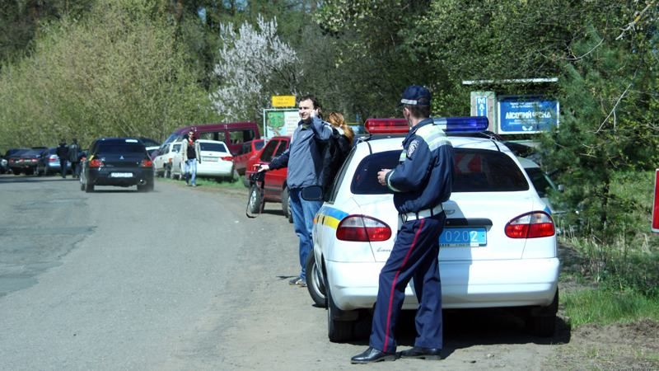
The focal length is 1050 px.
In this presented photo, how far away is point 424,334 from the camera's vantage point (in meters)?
7.28

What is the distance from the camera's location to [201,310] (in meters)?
9.94

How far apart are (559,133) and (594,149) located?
11.0ft

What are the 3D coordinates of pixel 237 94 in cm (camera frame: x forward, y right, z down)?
(5291, -463, -458)

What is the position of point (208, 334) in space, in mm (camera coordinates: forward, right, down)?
(8602, -988, 1218)

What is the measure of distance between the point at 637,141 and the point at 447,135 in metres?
2.63

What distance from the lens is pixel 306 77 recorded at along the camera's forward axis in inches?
1836

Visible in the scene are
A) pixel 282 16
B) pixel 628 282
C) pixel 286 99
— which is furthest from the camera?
pixel 282 16

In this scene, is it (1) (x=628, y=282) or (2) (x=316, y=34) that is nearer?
(1) (x=628, y=282)

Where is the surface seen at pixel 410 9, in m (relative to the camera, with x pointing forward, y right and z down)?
(27.72, 2.14, -4.64)

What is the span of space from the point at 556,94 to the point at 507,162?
608cm

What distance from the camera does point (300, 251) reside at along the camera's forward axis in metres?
11.0

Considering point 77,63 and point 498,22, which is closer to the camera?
point 498,22

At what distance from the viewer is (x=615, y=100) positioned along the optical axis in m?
9.86

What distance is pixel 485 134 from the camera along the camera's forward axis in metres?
8.84

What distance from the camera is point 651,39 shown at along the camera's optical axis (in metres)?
10.4

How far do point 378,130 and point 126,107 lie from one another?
50435 millimetres

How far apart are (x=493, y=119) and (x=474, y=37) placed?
2.04m

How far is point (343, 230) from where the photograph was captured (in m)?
7.57

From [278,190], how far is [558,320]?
12.3 m

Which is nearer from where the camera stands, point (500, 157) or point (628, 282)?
point (500, 157)

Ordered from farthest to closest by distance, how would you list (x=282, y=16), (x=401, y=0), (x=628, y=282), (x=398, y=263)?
(x=282, y=16) > (x=401, y=0) > (x=628, y=282) > (x=398, y=263)

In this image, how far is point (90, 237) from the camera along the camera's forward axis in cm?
1764
